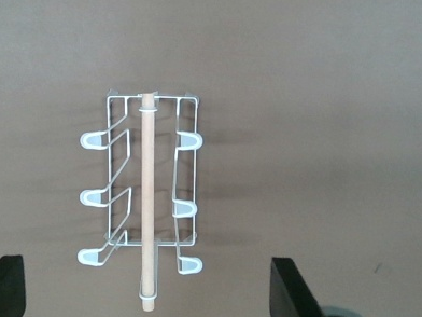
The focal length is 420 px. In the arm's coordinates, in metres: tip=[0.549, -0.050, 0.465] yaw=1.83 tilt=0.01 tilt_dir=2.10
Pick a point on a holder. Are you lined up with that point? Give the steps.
Holder: at (148, 266)
Spot straight below the gripper: (163, 139)
Offset right in the image ≈ -0.017 m
Offset up in the image ≈ -0.123 m
Image right, in the arm's axes = (cos(yaw), sin(yaw)) = (cos(1.83), sin(1.83)) = (-0.256, 0.967)
Image up, in the arm's axes = (-sin(yaw), cos(yaw)) = (-0.967, -0.256)
Move = offset right · image right + offset up · image up = -0.017 · (-0.256, 0.967) + (-0.123) · (-0.967, -0.256) = (0.123, 0.015) m
Goal = tip + move = (0.549, -0.050) + (0.123, 0.015) = (0.672, -0.035) m
Distance to move = √(0.123² + 0.015²) = 0.124 m
Lined up (within 0.02 m)? 0.124 ≥ 0.02, so no
